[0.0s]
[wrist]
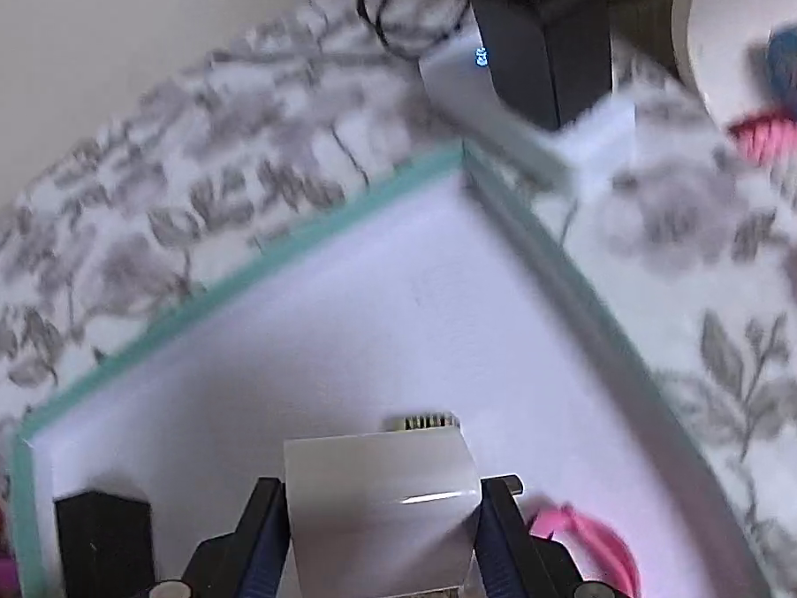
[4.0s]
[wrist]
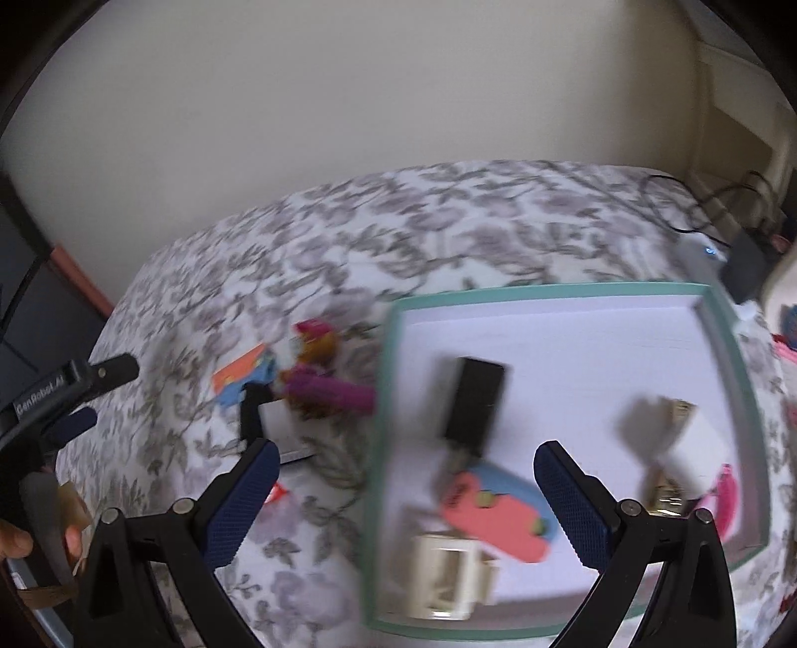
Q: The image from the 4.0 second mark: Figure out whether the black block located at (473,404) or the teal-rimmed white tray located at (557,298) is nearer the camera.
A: The black block
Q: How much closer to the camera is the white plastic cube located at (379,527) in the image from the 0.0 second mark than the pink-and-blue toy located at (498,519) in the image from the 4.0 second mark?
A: 3cm
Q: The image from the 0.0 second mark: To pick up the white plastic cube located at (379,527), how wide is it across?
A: 4cm
